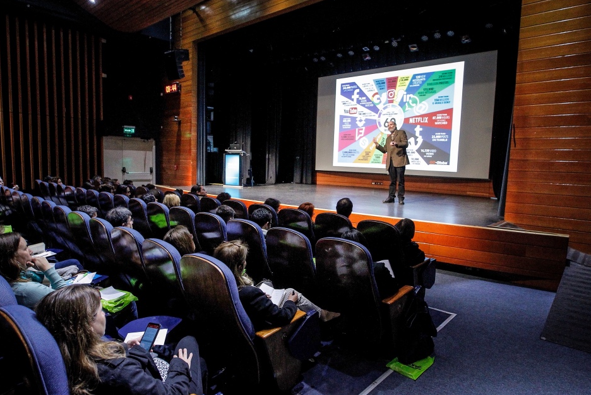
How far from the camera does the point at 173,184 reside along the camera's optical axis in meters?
10.3

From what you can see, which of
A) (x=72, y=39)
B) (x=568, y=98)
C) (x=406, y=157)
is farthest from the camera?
(x=72, y=39)

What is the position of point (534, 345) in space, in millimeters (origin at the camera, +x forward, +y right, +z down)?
(2575, 1698, 1050)

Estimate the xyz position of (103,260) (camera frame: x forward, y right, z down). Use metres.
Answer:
(2.71, -1.46, 0.48)

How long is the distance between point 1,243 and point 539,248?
457 cm

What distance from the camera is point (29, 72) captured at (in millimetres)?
8744

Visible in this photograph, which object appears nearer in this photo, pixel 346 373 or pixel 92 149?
pixel 346 373

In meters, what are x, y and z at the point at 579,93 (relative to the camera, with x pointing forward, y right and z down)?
(4.15, 3.25, -1.19)

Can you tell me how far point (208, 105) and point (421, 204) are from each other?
26.1ft

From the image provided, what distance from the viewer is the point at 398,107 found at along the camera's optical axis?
8397mm

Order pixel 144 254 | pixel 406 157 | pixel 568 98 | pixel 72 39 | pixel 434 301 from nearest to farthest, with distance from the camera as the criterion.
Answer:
pixel 144 254 < pixel 434 301 < pixel 568 98 < pixel 406 157 < pixel 72 39

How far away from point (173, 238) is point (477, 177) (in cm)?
734

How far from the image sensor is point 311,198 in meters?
7.13

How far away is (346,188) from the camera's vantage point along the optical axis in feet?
32.6

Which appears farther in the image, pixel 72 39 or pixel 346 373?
pixel 72 39

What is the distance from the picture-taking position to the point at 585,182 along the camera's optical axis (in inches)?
164

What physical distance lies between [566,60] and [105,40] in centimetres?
1063

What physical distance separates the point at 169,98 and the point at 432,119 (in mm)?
7134

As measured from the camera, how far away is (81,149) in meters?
9.58

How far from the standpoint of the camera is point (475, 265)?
4152mm

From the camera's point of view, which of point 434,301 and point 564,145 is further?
point 564,145

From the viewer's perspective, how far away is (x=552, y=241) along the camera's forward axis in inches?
149

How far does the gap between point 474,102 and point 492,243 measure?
475 centimetres
